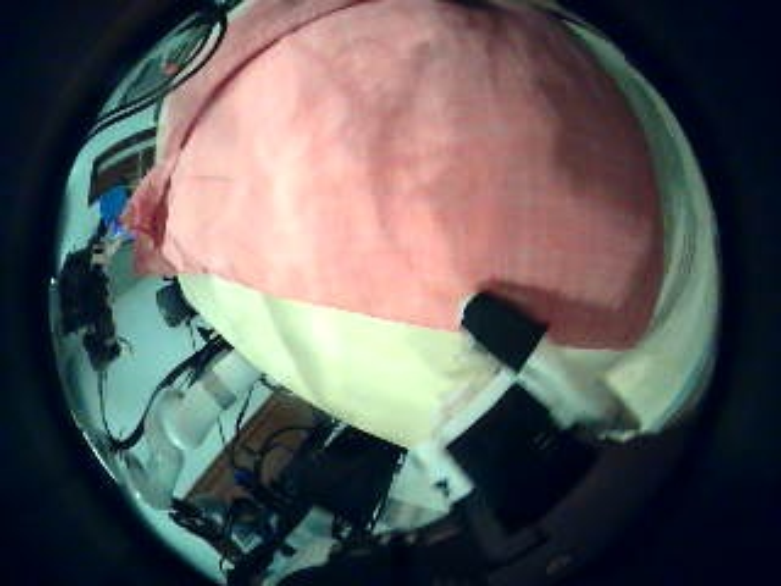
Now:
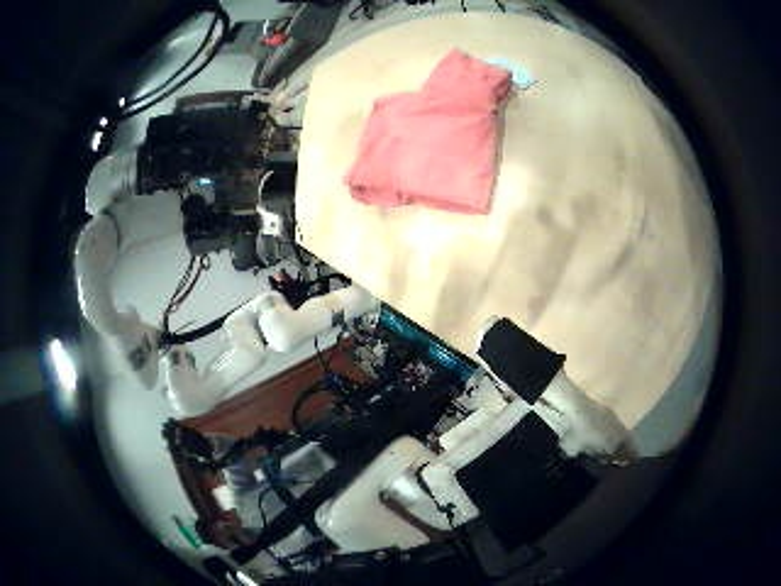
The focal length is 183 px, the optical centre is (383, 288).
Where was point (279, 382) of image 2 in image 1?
[248, 432]
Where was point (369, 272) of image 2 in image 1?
[233, 339]
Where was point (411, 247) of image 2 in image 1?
[237, 316]
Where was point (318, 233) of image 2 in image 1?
[189, 292]
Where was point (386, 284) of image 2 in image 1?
[250, 355]
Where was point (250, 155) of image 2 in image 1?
moved
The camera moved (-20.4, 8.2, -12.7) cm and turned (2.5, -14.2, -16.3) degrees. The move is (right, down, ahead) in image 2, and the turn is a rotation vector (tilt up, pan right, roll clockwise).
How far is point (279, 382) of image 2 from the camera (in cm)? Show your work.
In image 1: (248, 432)
Lens distortion: too large to triangulate
Depth ≈ 133.3 cm
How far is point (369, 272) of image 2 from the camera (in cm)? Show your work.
In image 1: (233, 339)
Lens distortion: too large to triangulate
Depth ≈ 48.5 cm
